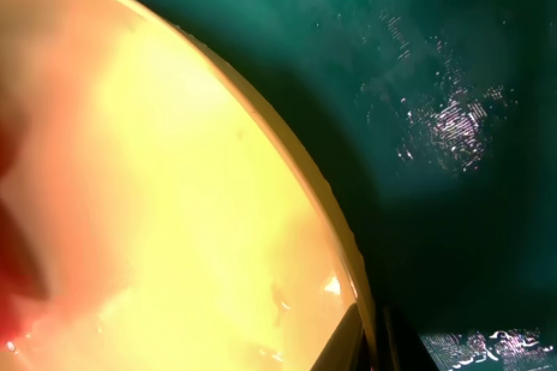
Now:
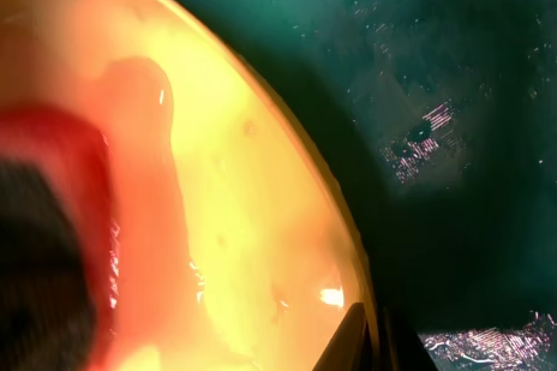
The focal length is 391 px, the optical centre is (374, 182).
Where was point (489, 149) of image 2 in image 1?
moved
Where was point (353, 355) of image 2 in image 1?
on the gripper
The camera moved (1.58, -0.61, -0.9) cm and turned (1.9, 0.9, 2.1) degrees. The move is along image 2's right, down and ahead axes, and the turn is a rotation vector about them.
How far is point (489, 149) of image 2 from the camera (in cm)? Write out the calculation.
In image 1: it moved, so can't triangulate
Depth ≈ 8.3 cm
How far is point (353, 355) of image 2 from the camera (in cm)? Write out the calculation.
In image 1: it moves with the camera, so can't triangulate
Depth ≈ 6.7 cm
